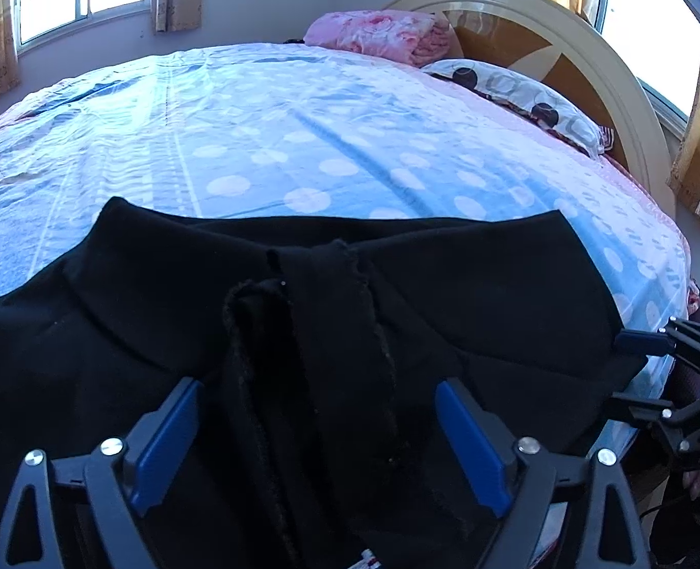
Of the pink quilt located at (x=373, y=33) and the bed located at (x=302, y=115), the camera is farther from the pink quilt.
